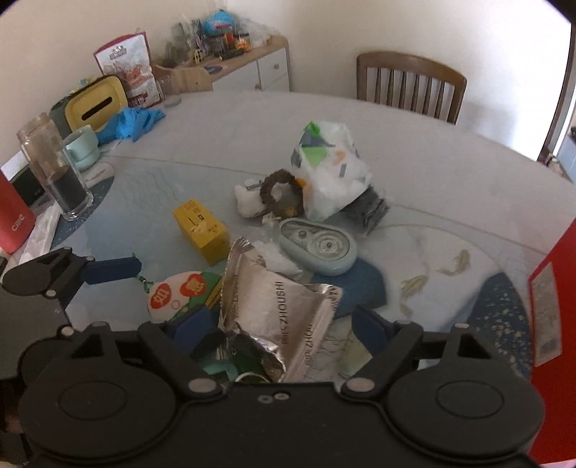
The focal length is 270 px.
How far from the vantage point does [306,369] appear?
18.5 cm

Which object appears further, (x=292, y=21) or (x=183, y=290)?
(x=292, y=21)

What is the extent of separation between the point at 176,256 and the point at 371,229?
0.204m

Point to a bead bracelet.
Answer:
(278,191)

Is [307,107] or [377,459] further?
[307,107]

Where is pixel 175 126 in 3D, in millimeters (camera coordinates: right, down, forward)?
(-225, -250, 487)

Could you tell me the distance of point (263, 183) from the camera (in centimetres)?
27.1

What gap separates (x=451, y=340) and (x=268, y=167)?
32.2cm

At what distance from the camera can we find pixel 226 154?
15.17 inches

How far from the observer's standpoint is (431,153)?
1.173 feet

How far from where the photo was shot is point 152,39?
603 millimetres

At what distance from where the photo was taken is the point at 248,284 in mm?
188

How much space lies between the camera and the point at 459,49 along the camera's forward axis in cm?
66.8

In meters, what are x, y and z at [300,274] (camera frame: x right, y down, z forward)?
(0.015, 0.025, 0.237)

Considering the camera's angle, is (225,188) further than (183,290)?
Yes

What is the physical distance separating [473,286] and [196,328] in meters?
0.251

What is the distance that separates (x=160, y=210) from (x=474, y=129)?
4.165ft

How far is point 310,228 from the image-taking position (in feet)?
0.850
